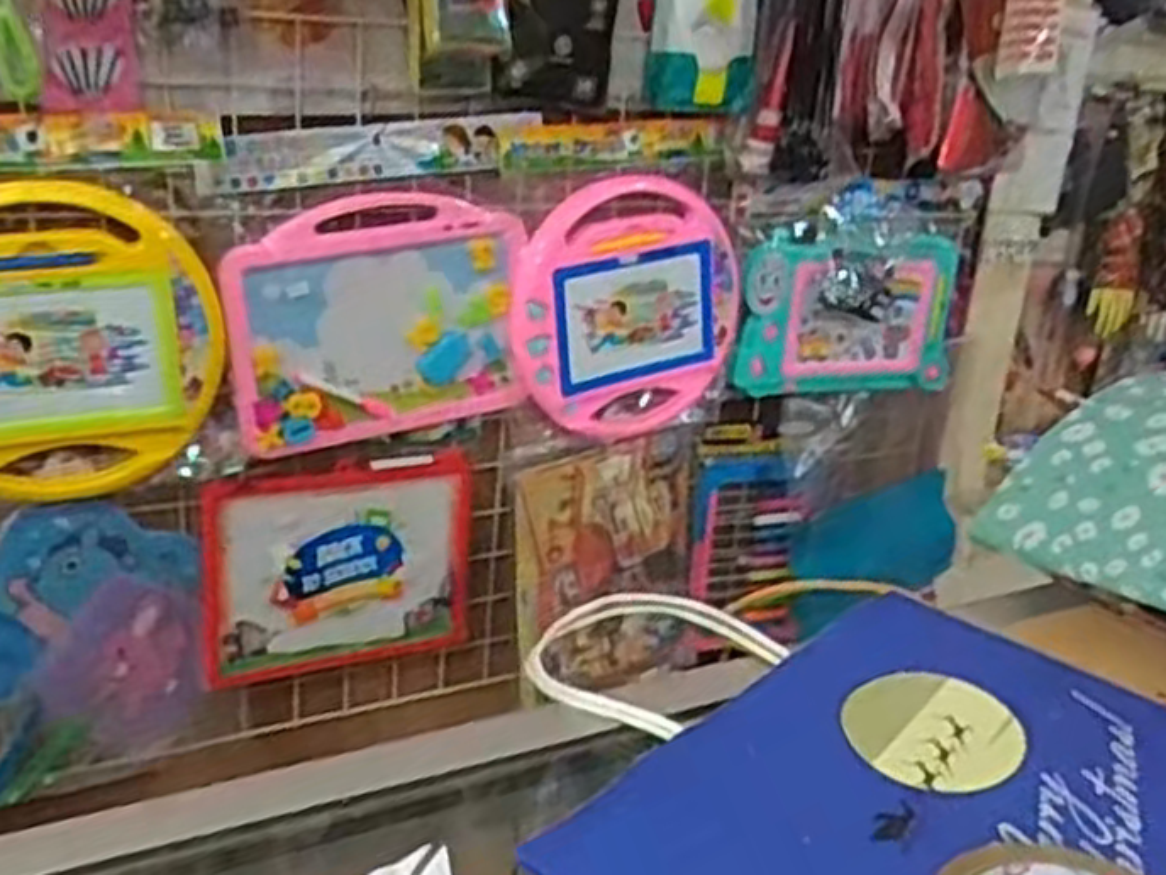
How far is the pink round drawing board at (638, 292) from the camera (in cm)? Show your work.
Edges: (622, 174), (622, 440)
Actual span ≈ 28.3 cm
Apparent span = 440 − 174 = 266 px
Focal length ≈ 1210 px
Depth = focal length × actual span / apparent span = 1210 × 28.3 / 266 = 128.7 cm
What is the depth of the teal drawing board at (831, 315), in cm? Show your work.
Edges: (743, 312), (950, 312)
Actual span ≈ 24.5 cm
Apparent span = 950 − 743 = 207 px
Depth = focal length × actual span / apparent span = 1210 × 24.5 / 207 = 143.2 cm
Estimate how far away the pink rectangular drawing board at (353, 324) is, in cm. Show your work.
Edges: (218, 285), (511, 285)
Actual span ≈ 28.5 cm
Apparent span = 511 − 218 = 293 px
Depth = focal length × actual span / apparent span = 1210 × 28.5 / 293 = 117.7 cm
